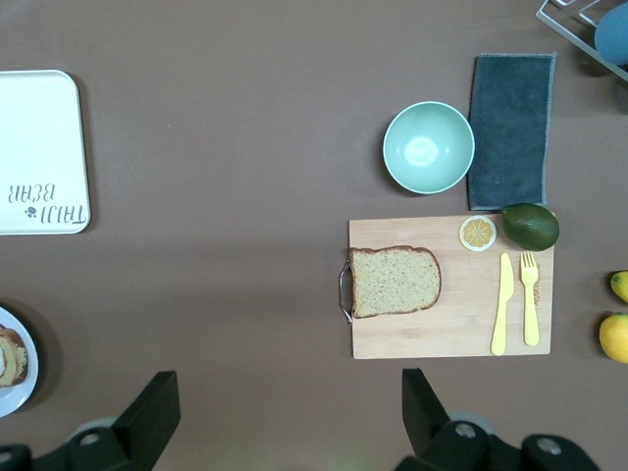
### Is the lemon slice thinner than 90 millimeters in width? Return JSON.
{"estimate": true}

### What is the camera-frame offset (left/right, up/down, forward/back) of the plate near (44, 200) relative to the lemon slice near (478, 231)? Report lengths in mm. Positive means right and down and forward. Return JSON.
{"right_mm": -719, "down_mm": -52, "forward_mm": 30}

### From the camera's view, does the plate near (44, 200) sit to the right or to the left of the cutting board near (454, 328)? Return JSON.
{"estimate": "left"}

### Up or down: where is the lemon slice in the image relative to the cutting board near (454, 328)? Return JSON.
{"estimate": "up"}

